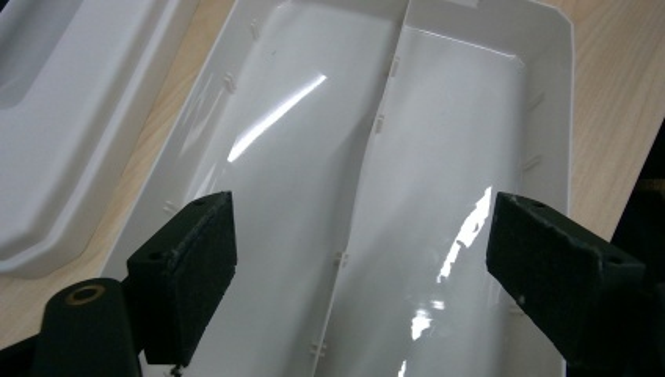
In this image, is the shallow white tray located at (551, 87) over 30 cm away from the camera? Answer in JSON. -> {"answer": false}
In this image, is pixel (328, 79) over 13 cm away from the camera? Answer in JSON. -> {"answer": true}
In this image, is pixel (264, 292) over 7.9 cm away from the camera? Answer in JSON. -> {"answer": true}
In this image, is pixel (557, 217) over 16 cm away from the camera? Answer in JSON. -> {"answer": false}
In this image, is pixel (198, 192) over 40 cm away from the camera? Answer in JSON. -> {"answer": false}
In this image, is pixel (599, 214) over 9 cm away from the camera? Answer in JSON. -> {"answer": true}
